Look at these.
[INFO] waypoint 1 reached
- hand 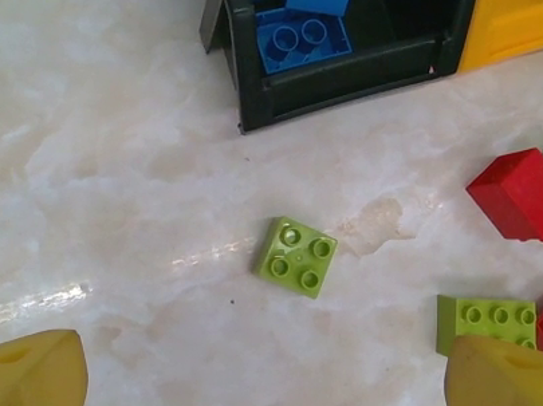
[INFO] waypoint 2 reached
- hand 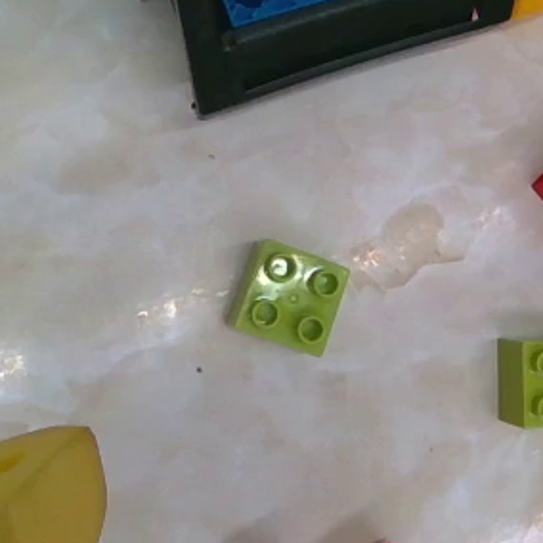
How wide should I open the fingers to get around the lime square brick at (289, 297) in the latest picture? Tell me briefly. Somewhere near 0.033 m.
